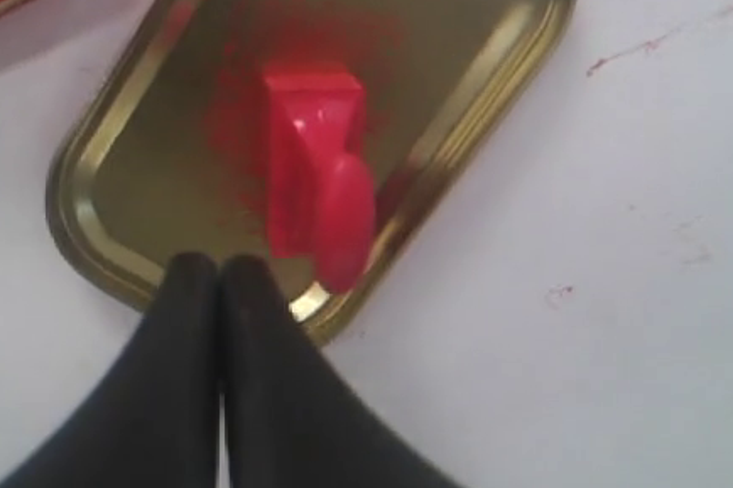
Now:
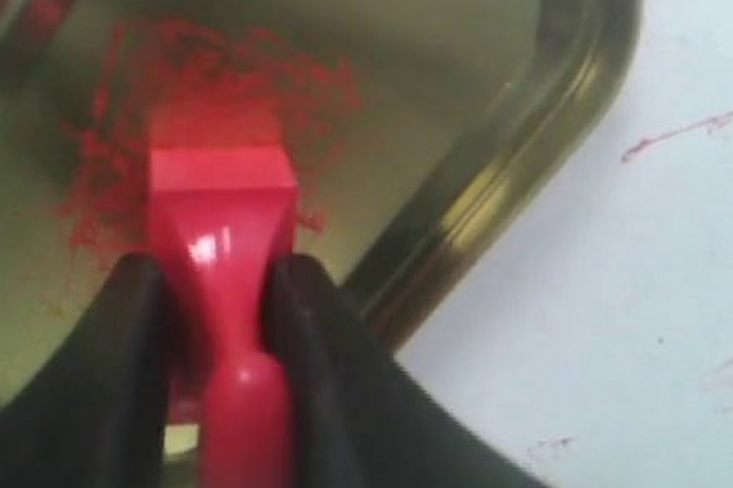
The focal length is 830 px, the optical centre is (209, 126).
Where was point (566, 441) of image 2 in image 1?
[569, 289]
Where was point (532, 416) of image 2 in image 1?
[542, 268]
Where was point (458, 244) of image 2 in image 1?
[476, 136]
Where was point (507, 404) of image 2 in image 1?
[523, 258]
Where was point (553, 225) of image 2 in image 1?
[542, 123]
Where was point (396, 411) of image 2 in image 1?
on the gripper
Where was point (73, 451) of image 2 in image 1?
on the gripper
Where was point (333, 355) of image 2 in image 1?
on the gripper
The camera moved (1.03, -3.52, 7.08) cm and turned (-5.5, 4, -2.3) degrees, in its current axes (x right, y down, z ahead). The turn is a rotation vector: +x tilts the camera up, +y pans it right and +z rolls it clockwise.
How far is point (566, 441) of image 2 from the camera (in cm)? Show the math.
In image 1: (569, 289)
Lens distortion: small
Corrected for the turn = (569, 289) rotated by (5.5, -4, 2.3) degrees = (493, 217)
Disparity in y = 217 − 441 = -224 px
Pixels from centre = 217 − 126 = 91 px
Depth = (focal length × move down − pixels from centre × move ahead) / disparity = (830 × (-3.52) − 91 × 7.08) / (-224) = (-2921.6 − 644.28) / (-224) = -3565.88 / (-224) = 15.9 cm
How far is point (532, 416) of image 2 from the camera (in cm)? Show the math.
In image 1: (542, 268)
Lens distortion: small
Corrected for the turn = (542, 268) rotated by (5.5, -4, 2.3) degrees = (469, 196)
Disparity in y = 196 − 416 = -220 px
Pixels from centre = 196 − 126 = 70 px
Depth = (focal length × move down − pixels from centre × move ahead) / disparity = (830 × (-3.52) − 70 × 7.08) / (-220) = (-2921.6 − 495.6) / (-220) = -3417.2 / (-220) = 15.5 cm
